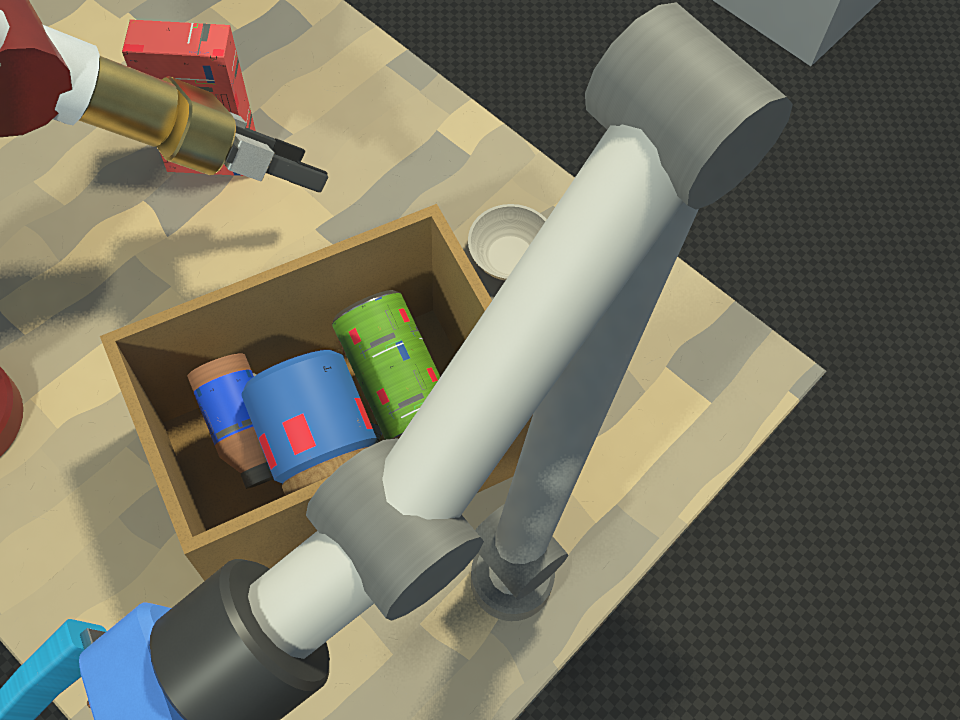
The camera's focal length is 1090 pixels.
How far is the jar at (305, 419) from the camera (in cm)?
86.0
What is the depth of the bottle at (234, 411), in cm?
90.7
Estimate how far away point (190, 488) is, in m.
0.995
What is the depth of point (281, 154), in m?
1.014
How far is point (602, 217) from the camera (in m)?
0.428
